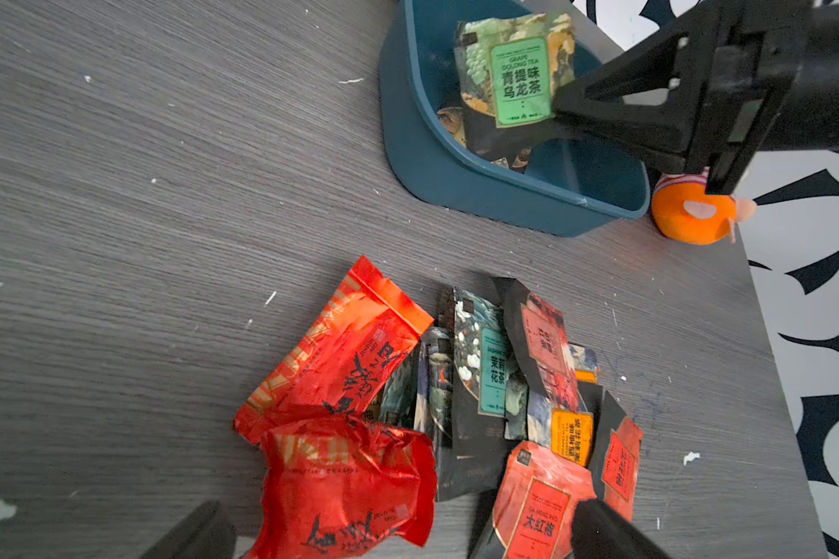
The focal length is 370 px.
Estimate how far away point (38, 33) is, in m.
0.18
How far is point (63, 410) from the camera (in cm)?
15.1
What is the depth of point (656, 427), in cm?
35.0
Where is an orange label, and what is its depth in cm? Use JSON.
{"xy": [569, 435], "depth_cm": 25.4}
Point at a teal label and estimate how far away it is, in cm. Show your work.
Pixel: (485, 369)
Edges: (491, 415), (495, 330)
Apparent span = √((495 − 491)² + (415 − 330)²) = 85 px
Real span ≈ 5.0 cm
Depth = focal length × real span / apparent span = 370 × 5.0 / 85 = 21.8 cm
